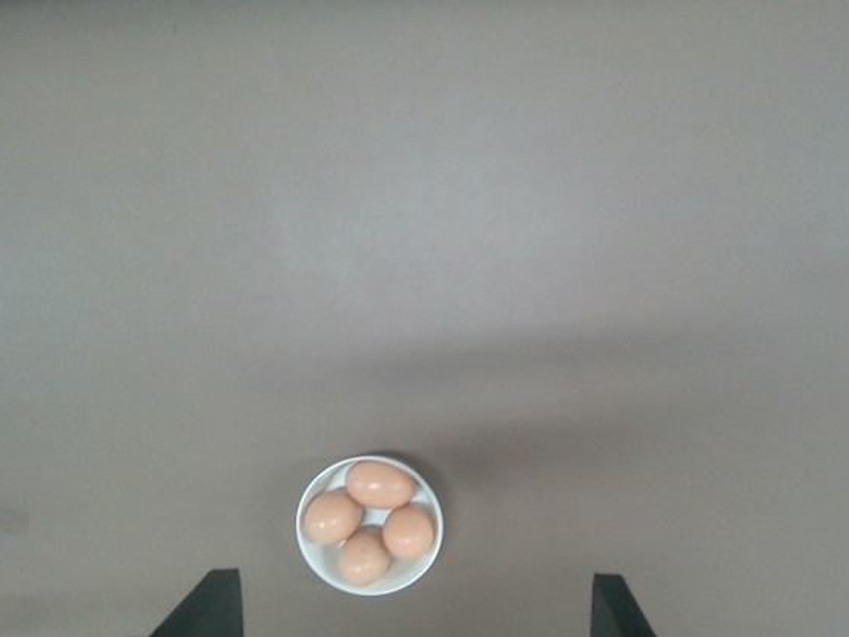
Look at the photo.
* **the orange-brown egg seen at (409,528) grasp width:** 4.2 centimetres
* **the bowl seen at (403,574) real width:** 11.9 centimetres
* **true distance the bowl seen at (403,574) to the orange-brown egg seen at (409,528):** 4.2 centimetres
